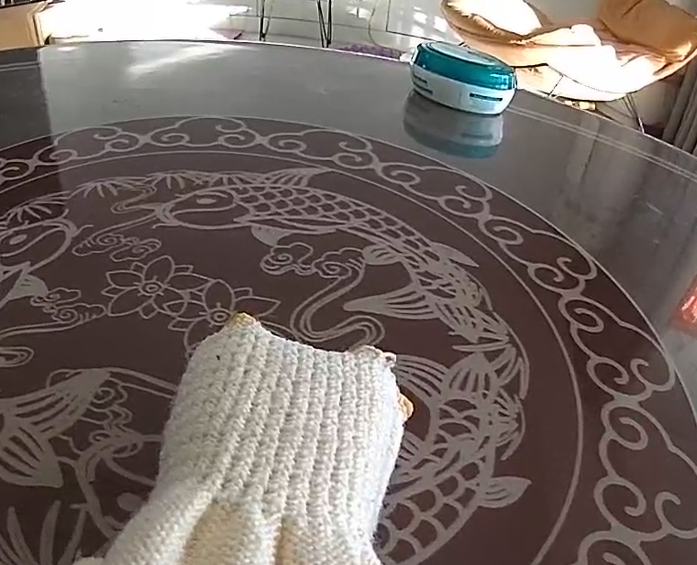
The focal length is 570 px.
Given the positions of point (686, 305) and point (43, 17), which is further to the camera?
point (43, 17)

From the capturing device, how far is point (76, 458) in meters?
0.12

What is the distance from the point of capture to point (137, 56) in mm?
406

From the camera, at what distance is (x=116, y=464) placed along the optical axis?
12.3 cm

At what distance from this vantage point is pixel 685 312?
0.757 feet

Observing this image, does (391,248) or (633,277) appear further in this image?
(633,277)

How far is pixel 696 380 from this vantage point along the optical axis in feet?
0.64

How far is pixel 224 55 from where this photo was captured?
1.363 ft

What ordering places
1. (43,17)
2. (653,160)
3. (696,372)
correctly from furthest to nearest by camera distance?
1. (43,17)
2. (653,160)
3. (696,372)

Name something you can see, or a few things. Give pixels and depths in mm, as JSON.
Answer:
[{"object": "glossy table", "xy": [633, 326], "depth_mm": 209}]

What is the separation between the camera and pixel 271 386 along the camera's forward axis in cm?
11.1

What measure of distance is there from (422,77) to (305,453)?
32.4 centimetres

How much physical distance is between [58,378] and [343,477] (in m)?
0.09

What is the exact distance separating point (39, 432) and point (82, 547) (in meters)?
0.04

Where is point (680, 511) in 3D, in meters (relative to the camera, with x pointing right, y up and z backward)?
(0.106, -0.059, -0.142)

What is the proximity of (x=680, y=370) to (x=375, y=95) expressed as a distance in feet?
0.82

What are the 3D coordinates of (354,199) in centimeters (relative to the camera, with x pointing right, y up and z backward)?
(0.3, 3.6, -24.2)

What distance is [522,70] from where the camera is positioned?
5.266 ft
